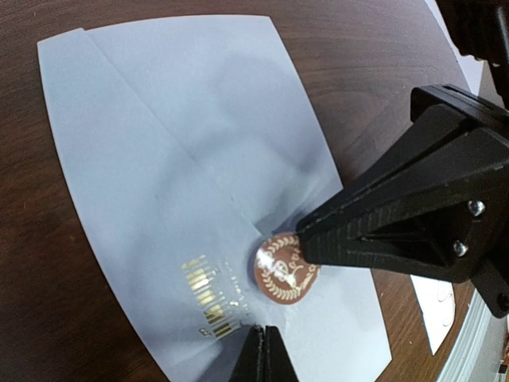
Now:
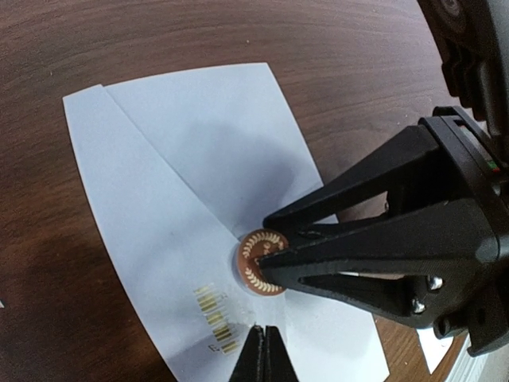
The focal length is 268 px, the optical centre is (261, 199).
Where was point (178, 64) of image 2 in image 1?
[171, 10]
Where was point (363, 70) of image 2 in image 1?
[360, 37]
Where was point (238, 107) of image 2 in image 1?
[234, 54]
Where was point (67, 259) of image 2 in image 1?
[34, 211]
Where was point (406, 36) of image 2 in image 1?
[402, 13]
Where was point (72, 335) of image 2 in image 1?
[38, 305]
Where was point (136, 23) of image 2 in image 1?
out of view
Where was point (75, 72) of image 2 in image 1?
[61, 13]
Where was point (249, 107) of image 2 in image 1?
[246, 55]
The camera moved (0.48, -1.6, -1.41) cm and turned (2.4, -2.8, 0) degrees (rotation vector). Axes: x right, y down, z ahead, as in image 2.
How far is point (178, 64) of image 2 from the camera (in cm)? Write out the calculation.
Same point in image 1: (171, 10)
Lens distortion: too large to triangulate
Depth ≈ 11.6 cm
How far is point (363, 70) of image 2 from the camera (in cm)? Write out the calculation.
Same point in image 1: (360, 37)
Lens distortion: too large to triangulate
Depth ≈ 19.4 cm
